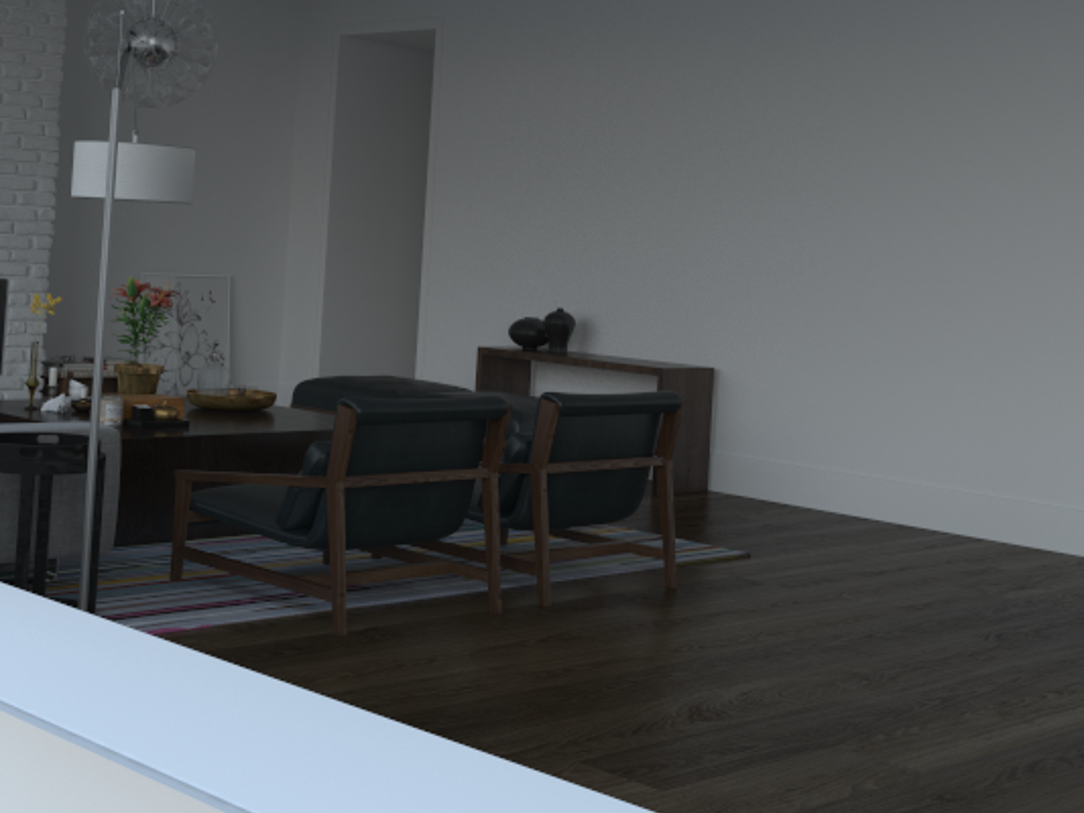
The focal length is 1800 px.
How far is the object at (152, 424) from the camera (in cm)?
698.5
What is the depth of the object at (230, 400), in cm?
781.3
